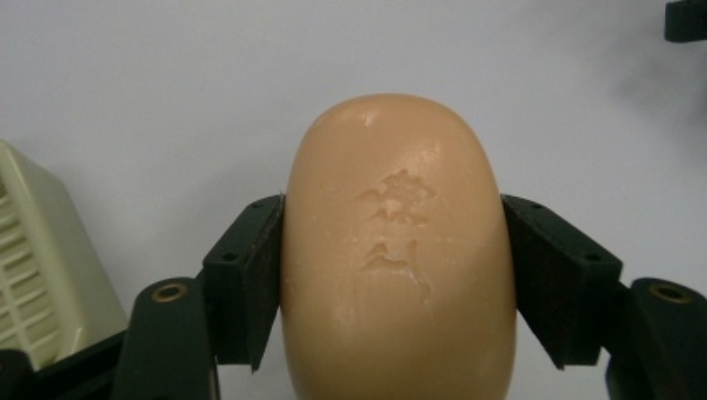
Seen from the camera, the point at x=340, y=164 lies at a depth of 3.3 inches.
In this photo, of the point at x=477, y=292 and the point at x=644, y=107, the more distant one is the point at x=644, y=107.
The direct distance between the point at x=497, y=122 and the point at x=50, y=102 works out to 10.1 inches.
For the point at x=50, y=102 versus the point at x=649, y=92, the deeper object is the point at x=649, y=92.
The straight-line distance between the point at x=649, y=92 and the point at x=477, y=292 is 10.1 inches.
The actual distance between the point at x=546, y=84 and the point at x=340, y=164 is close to 8.4 inches.
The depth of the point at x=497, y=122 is 8.6 inches.
